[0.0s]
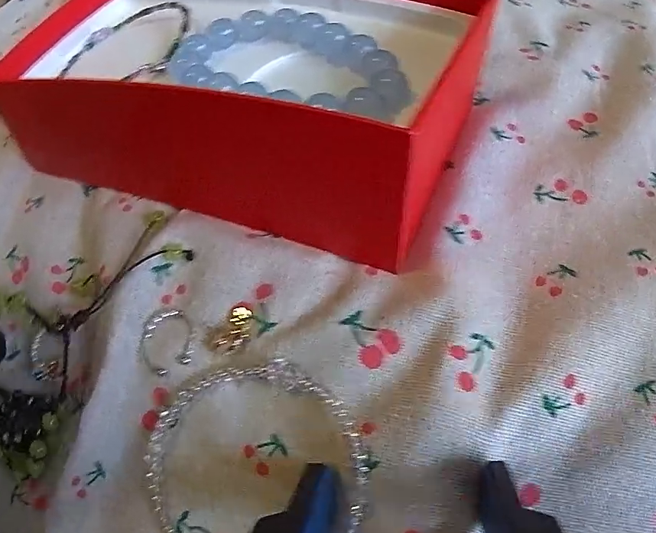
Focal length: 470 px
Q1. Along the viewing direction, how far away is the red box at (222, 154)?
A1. 13 cm, roughly.

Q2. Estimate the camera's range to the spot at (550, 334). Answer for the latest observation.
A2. It's roughly 12 cm from the lens.

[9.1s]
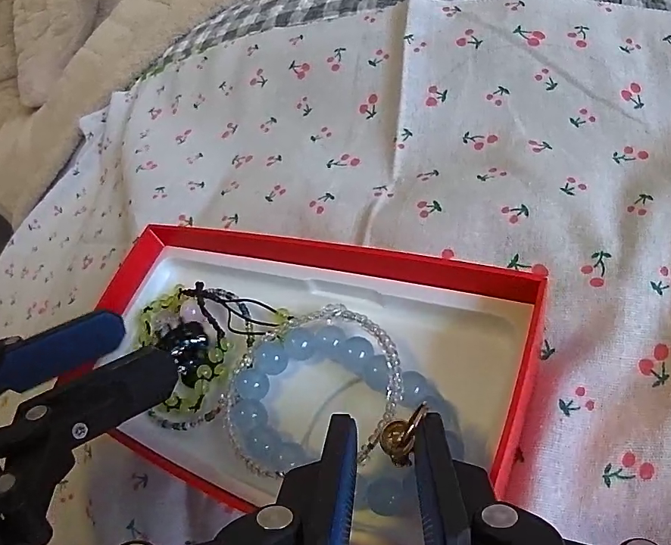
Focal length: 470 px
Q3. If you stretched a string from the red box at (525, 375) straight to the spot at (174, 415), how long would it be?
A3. approx 13 cm

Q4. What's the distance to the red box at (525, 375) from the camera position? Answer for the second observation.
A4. 11 cm from the camera.

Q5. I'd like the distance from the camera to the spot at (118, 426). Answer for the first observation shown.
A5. The depth is 13 cm.

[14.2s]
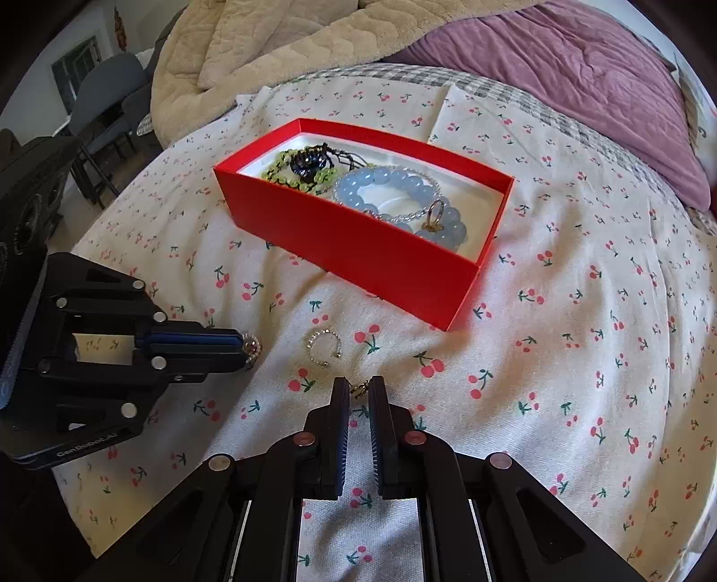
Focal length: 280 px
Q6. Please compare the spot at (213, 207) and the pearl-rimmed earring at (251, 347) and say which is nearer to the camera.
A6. The pearl-rimmed earring at (251, 347), by the look of it.

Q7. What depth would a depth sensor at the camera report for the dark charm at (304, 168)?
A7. That's 16 cm.

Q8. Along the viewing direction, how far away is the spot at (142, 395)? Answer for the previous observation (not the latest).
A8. Roughly 13 cm.

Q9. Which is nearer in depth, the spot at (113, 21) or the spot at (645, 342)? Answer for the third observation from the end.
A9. Closer: the spot at (645, 342)

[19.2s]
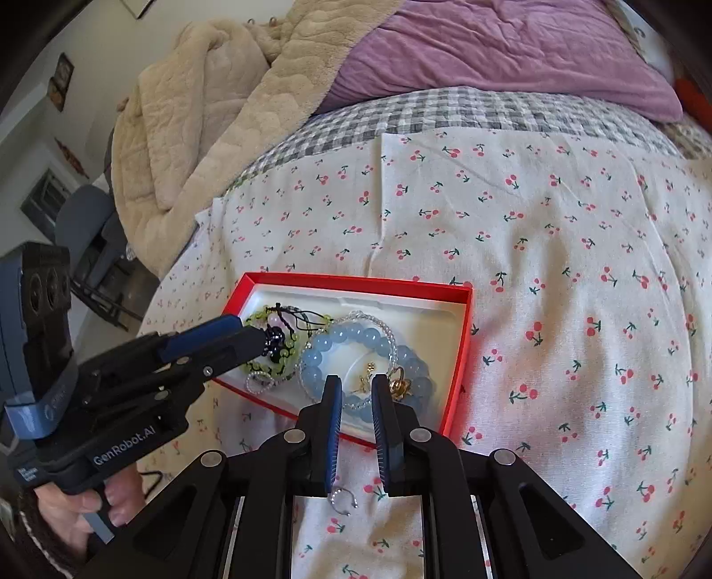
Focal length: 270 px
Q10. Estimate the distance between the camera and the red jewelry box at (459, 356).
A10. Maybe 12 cm.

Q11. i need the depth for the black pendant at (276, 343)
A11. It's roughly 18 cm from the lens.

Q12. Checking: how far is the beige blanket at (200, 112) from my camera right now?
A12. I'd say 46 cm.

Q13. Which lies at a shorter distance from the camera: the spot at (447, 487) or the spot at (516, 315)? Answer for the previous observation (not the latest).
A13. Going with the spot at (447, 487).

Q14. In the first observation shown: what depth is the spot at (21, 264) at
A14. 16 cm, roughly.

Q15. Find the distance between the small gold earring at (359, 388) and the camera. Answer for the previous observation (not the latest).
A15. I'd estimate 13 cm.

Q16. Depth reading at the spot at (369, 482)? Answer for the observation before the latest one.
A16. Roughly 11 cm.

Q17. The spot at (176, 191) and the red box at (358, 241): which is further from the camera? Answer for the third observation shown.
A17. The spot at (176, 191) is the farther one.

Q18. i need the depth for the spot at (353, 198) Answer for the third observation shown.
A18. It's roughly 15 cm from the lens.

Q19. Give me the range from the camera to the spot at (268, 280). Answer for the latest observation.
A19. Approximately 21 cm.

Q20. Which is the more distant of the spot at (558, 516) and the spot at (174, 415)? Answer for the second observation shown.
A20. My answer is the spot at (174, 415).

